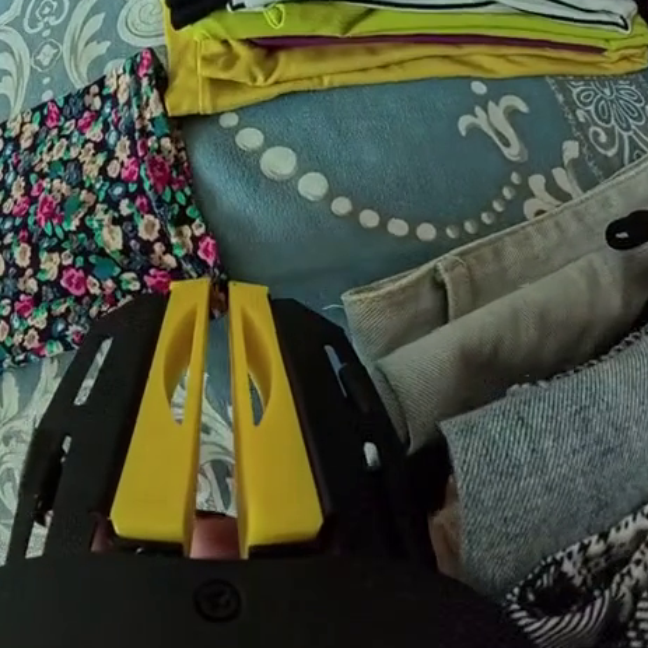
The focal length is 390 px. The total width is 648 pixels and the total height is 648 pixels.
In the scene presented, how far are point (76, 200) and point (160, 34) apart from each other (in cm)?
15.3

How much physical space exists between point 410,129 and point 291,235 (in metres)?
0.109

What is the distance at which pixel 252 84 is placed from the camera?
0.223m

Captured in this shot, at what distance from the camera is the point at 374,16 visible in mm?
204

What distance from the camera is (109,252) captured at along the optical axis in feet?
0.716

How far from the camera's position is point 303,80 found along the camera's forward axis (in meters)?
0.229

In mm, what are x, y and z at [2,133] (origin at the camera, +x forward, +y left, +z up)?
(214, 245, 151)

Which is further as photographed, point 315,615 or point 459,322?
point 459,322

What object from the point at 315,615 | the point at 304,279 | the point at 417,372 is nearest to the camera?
the point at 315,615

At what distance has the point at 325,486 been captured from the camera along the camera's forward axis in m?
0.069

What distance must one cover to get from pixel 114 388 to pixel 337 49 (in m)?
0.254

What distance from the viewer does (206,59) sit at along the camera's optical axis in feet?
0.680

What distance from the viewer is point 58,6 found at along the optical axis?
0.234 m

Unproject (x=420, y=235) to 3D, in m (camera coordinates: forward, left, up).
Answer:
(0.239, -0.061, 0.053)

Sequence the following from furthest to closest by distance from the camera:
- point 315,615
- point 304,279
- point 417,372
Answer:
point 304,279 → point 417,372 → point 315,615

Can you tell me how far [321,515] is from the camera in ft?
0.214

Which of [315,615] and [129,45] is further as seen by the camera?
[129,45]

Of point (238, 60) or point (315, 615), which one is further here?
point (238, 60)

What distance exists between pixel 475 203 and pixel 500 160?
0.040 meters

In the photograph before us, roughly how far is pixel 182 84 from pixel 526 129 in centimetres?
24.3

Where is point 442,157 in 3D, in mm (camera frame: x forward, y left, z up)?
(243, -82, 105)

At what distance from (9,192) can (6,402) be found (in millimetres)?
156

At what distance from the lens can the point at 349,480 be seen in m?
0.071
